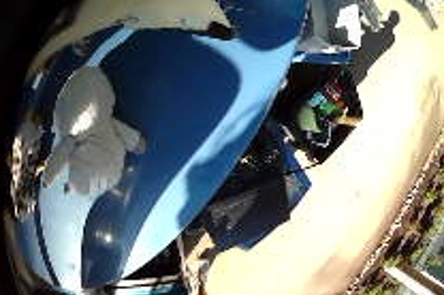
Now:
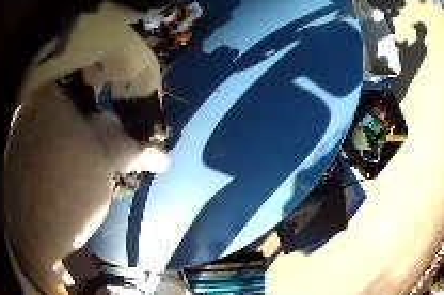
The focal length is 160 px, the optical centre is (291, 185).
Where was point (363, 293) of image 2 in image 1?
[316, 275]
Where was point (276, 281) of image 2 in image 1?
[221, 275]
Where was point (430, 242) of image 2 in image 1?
[379, 223]
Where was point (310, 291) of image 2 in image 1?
[261, 278]
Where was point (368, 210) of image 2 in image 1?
[316, 194]
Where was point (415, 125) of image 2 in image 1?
[370, 109]
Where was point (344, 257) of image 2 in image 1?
[293, 242]
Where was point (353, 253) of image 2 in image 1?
[302, 237]
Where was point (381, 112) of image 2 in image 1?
[335, 92]
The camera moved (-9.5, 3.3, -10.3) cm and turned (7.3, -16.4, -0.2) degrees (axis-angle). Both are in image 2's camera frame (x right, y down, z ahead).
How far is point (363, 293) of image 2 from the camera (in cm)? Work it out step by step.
In image 1: (316, 275)
Lens distortion: too large to triangulate
Depth by eye ≈ 194.2 cm
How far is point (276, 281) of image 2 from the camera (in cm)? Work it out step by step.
In image 1: (221, 275)
Lens distortion: too large to triangulate
Depth by eye ≈ 138.5 cm
